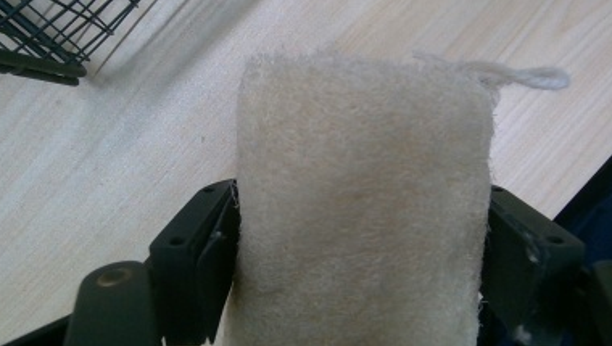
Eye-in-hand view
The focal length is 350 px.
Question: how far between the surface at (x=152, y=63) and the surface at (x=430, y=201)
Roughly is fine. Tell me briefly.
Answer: Roughly 0.12 metres.

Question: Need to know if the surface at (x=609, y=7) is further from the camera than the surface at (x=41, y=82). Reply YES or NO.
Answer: YES

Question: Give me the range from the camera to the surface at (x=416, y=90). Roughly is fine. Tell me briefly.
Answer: 0.07 metres or so.

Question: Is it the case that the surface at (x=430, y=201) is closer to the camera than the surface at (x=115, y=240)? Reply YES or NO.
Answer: YES

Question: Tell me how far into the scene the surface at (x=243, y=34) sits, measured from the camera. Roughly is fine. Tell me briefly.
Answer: Roughly 0.14 metres.

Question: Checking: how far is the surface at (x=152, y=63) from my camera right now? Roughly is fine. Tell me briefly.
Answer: About 0.14 metres from the camera.

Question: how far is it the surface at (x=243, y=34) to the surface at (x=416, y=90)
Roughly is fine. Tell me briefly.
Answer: About 0.09 metres, straight-line.

